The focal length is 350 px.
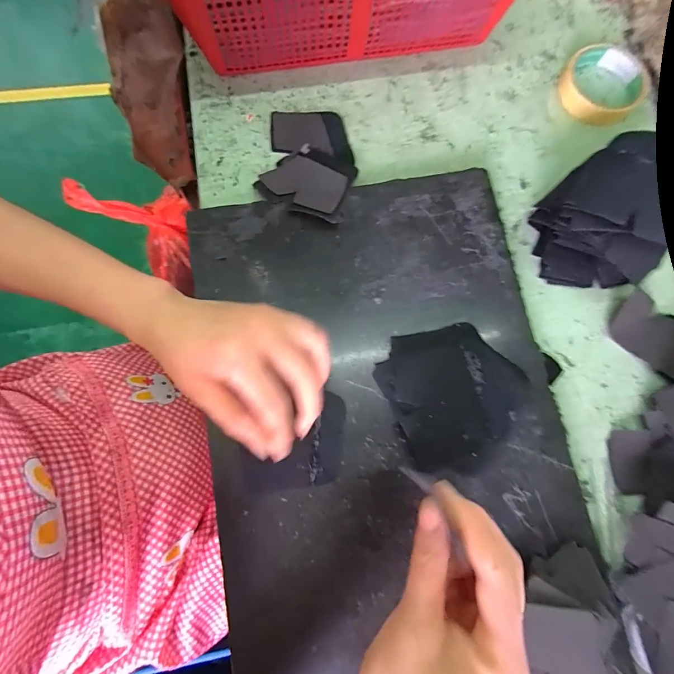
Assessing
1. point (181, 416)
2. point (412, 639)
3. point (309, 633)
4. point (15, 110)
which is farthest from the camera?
point (15, 110)

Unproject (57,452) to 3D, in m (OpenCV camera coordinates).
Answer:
(-0.237, 0.098, 0.293)

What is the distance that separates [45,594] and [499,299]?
405 millimetres

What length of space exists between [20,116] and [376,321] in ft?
5.840

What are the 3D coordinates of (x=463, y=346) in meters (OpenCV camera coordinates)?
(0.102, 0.008, 0.280)

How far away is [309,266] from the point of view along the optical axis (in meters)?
0.318

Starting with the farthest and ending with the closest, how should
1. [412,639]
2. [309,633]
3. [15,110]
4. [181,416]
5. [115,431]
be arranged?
[15,110] > [181,416] > [115,431] > [309,633] > [412,639]

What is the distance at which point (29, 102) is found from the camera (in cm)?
129.7

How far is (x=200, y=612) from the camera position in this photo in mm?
352

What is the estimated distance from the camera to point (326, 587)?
10.64 inches

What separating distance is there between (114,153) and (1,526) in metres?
1.492

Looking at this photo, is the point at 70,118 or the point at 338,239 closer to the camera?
the point at 338,239

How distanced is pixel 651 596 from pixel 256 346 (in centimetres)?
36.0

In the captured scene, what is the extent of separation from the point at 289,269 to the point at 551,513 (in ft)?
0.988

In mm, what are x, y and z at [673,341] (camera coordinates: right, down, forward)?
(329, 5, 338)

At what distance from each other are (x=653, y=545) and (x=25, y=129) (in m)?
2.004

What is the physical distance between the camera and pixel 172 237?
0.899 metres

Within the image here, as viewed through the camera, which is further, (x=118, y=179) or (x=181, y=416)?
(x=118, y=179)

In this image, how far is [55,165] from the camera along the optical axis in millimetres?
1287

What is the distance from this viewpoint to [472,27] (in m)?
0.380

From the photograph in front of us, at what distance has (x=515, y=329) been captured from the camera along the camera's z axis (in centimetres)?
31.3

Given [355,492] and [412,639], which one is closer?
[412,639]

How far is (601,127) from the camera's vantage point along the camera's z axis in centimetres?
38.9
